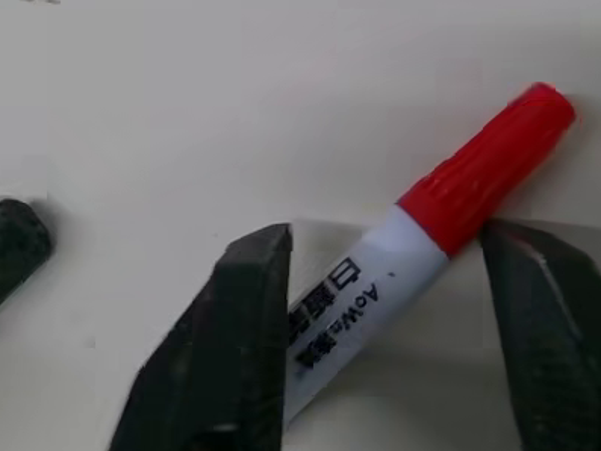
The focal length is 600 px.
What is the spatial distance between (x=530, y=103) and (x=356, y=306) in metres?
0.05

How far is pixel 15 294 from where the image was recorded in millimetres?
136

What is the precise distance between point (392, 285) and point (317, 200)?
0.03 m

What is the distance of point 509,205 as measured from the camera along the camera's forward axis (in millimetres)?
112

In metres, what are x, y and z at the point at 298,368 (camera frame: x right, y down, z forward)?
(0.000, 0.024, 0.101)

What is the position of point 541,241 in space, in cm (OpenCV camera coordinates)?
(3.4, 0.2, 8.2)

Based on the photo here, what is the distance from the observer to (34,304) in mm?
134

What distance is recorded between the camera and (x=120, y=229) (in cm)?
13.2

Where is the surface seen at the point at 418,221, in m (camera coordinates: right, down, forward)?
(0.020, -0.001, 0.101)

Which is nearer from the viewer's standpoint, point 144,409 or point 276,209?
point 144,409

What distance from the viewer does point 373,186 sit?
4.68 inches

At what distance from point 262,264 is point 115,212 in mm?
64

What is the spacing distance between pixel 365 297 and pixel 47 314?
7.4 centimetres

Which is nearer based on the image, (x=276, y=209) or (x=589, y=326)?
(x=589, y=326)

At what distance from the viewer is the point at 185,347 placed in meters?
0.07

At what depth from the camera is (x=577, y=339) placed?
6.5 centimetres

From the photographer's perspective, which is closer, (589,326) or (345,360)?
(589,326)

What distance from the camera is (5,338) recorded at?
135mm

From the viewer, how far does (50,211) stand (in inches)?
5.38
